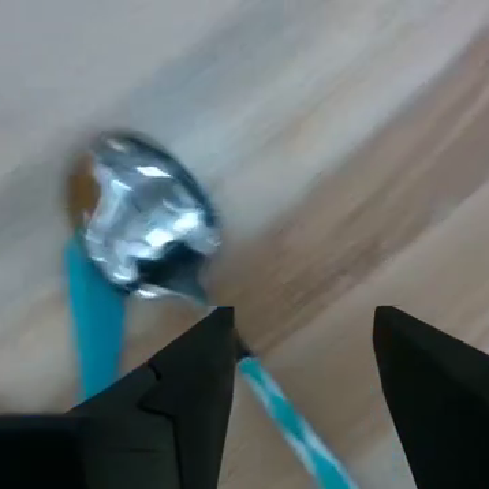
side shift to align with the light-blue handle at x=94, y=298 (mm; use signs: + is right) ... -60
